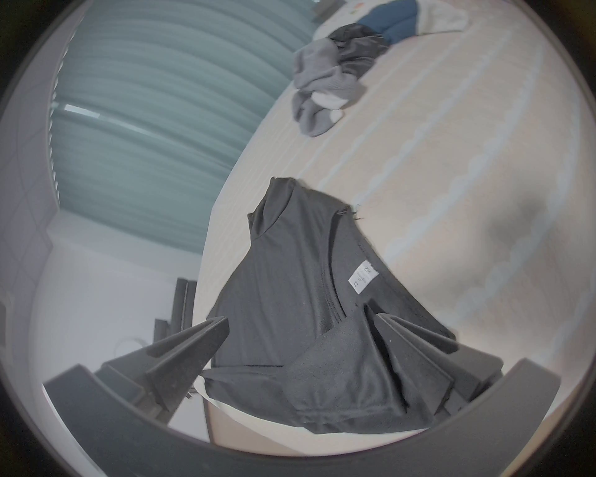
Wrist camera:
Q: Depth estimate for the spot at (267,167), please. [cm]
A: Roughly 49.6 cm.
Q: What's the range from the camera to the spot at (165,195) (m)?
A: About 1.476 m from the camera.
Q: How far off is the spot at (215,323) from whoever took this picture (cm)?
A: 7.9 cm from the camera.
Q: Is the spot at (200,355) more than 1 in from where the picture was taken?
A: Yes
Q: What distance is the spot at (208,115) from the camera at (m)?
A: Close to 1.047 m.
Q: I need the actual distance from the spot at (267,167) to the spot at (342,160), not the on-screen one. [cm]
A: Roughly 33.1 cm in a straight line.
